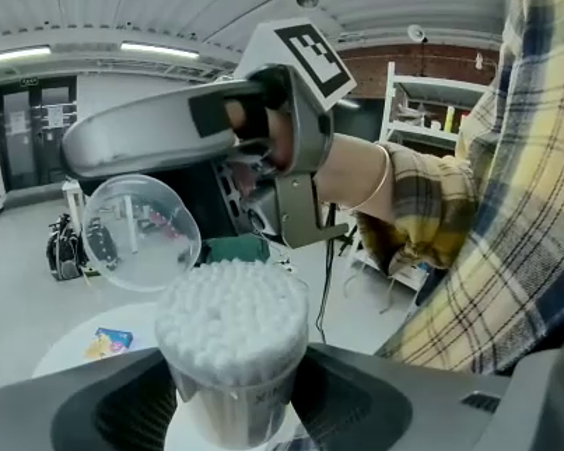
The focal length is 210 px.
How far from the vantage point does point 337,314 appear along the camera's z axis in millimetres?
1577

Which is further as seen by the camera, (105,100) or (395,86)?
(105,100)

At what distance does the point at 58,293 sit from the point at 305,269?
7.377ft

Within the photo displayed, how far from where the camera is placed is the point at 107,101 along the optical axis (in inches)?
126.08

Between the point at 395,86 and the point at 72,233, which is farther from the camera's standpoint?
the point at 395,86

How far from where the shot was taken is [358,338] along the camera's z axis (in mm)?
1385

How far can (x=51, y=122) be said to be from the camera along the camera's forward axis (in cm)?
253.6

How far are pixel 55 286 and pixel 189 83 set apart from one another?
514.2cm

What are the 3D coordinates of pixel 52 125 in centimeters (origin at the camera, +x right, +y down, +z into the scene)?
(-456.3, -229.1, 257.5)

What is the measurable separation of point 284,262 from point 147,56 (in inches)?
166.61

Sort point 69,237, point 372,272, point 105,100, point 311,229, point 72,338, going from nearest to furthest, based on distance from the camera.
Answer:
1. point 311,229
2. point 72,338
3. point 69,237
4. point 372,272
5. point 105,100

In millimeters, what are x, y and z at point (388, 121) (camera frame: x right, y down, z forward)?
(962, -912, 1770)

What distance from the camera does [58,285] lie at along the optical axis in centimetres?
108.4

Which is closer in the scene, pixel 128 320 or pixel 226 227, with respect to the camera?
pixel 226 227

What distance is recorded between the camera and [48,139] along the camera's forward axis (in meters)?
2.59

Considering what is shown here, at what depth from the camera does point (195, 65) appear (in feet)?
11.34

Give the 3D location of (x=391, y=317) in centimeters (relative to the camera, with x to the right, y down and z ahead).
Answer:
(93.9, 73.7, 165.1)

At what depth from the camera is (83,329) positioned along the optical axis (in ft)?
1.04

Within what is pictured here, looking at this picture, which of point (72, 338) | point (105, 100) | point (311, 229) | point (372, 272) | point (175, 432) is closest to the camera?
point (311, 229)

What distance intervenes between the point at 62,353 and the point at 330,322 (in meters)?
1.55

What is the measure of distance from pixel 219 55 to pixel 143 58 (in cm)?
137.9

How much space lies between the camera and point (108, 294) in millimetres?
1188

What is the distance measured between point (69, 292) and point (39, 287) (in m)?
0.33
